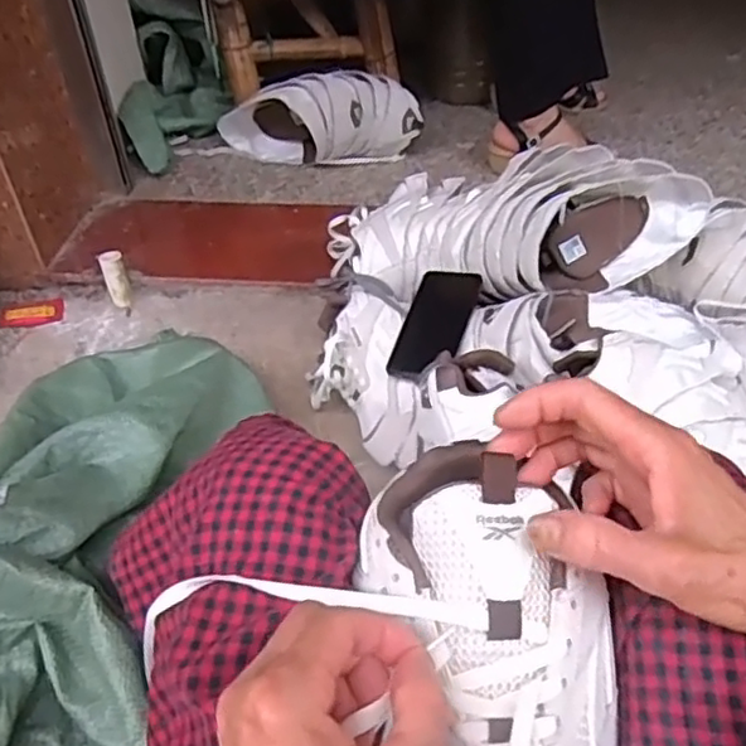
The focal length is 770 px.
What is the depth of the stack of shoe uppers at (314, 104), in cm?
130.8
